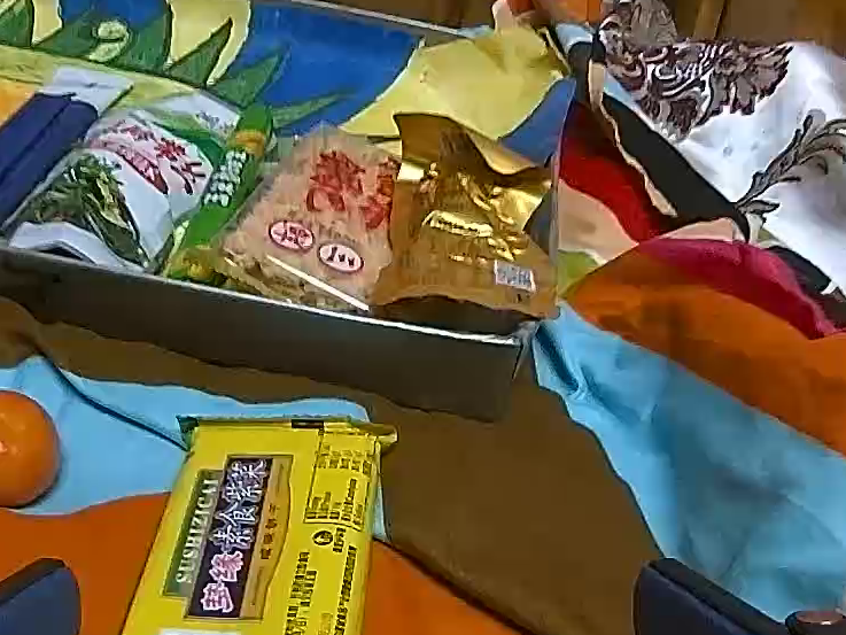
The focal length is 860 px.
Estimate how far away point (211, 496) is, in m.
0.21
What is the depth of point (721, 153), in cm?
41.2
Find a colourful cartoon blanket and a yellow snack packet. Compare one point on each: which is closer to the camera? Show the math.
Colourful cartoon blanket: at (691, 442), depth ~ 23.2 cm
Yellow snack packet: at (253, 601), depth ~ 18.0 cm
Compare the depths: 18.0 < 23.2
Answer: yellow snack packet
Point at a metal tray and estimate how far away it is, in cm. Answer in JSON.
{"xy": [164, 301], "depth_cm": 27.1}
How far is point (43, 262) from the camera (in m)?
0.28
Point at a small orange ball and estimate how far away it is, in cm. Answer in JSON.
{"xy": [1, 447], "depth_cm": 22.4}
